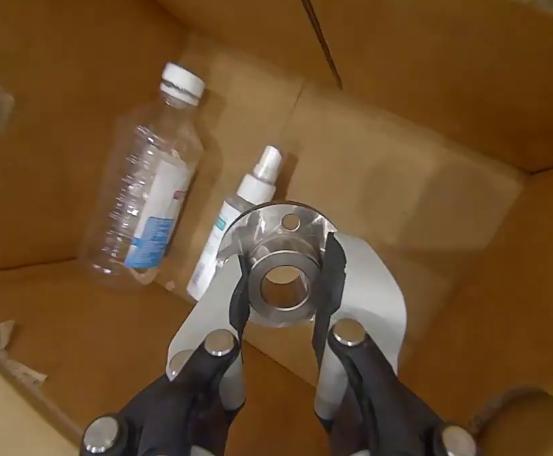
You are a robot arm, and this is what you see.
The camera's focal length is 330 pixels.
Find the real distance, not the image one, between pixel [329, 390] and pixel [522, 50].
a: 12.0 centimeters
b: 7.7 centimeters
a

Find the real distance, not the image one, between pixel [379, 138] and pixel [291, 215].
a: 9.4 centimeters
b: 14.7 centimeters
b

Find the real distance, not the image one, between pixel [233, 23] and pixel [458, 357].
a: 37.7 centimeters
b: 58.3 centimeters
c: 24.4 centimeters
c

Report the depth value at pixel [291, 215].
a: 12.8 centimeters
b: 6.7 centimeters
a

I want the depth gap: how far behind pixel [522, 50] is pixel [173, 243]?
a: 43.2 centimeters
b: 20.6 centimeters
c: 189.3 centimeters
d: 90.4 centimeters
b

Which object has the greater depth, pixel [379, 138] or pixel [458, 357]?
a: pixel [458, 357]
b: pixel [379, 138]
b

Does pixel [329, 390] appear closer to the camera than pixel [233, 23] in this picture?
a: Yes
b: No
a

